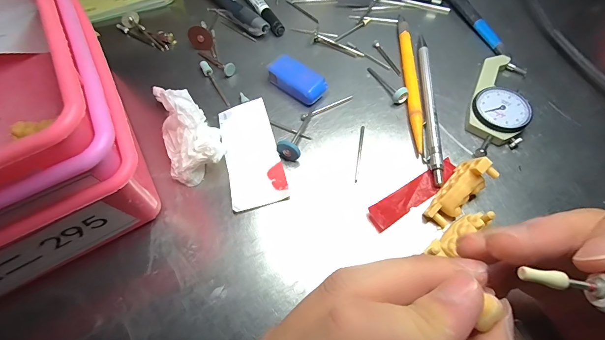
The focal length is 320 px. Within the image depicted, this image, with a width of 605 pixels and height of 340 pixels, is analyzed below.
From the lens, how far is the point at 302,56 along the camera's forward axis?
0.261 meters

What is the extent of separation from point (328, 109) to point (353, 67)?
4.7cm

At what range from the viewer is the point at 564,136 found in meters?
0.223

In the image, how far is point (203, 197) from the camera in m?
0.205

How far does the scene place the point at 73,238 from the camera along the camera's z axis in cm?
16.6

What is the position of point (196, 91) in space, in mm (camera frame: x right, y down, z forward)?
(-82, -61, 248)

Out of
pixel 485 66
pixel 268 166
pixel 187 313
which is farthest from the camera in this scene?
pixel 485 66

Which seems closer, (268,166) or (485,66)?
(268,166)

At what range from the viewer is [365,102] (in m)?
0.239

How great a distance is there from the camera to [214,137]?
214 mm

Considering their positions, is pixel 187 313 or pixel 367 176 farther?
pixel 367 176

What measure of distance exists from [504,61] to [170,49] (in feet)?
0.901

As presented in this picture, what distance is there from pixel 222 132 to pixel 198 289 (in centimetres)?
10.3

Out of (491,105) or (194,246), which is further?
(491,105)

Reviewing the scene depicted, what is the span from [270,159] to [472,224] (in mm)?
128

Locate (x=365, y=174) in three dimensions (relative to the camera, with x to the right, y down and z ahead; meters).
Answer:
(0.042, 0.003, 0.212)

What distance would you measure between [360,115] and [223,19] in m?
0.160

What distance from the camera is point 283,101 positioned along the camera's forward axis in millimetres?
242

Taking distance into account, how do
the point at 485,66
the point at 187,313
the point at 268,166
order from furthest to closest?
the point at 485,66, the point at 268,166, the point at 187,313

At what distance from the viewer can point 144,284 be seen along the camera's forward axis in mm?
183

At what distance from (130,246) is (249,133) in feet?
0.334

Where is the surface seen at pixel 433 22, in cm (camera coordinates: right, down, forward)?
(11.8, -13.3, 28.8)

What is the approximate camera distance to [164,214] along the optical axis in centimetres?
20.2
